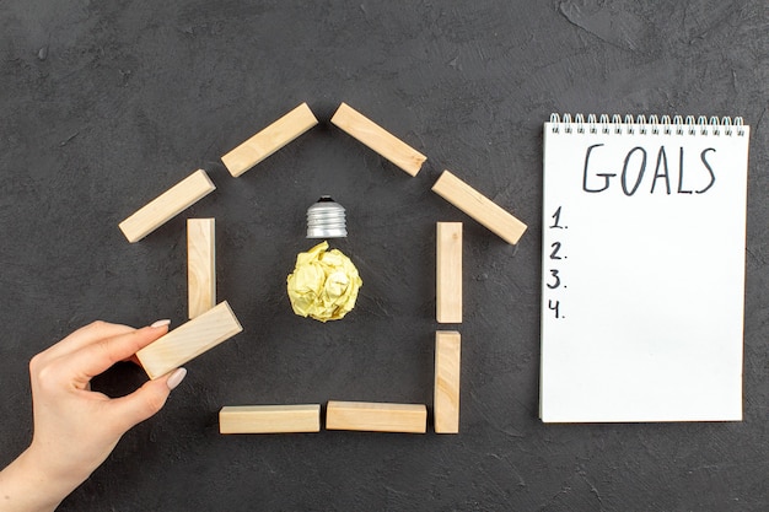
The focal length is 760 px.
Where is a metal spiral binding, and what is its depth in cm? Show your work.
Pixel: (646, 125)
Edges: (550, 123), (742, 125)
Apparent size = √((742 - 550)² + (125 - 123)²) = 192 px
True size ≈ 14.2 cm
Distance from the camera = focal length × true size / apparent size = 760 × 14.2 / 192 = 56.2 cm
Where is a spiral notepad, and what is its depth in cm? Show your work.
Pixel: (643, 269)
Edges: (638, 419), (650, 117)
Apparent size = √((650 - 638)² + (419 - 117)²) = 302 px
True size ≈ 22.5 cm
Distance from the camera = focal length × true size / apparent size = 760 × 22.5 / 302 = 56.6 cm
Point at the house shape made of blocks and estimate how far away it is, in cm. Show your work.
Pixel: (226, 321)
Edges: (123, 232), (458, 310)
Apparent size = √((458 - 123)² + (310 - 232)²) = 344 px
True size ≈ 24.5 cm
Distance from the camera = focal length × true size / apparent size = 760 × 24.5 / 344 = 54.1 cm
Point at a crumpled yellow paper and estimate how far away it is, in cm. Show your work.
Pixel: (323, 284)
Edges: (321, 321), (327, 242)
Apparent size = √((327 - 321)² + (321 - 242)²) = 79 px
True size ≈ 5.4 cm
Distance from the camera = focal length × true size / apparent size = 760 × 5.4 / 79 = 51.9 cm
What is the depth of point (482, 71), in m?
0.554
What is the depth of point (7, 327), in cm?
55.2
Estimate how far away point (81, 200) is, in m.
0.551
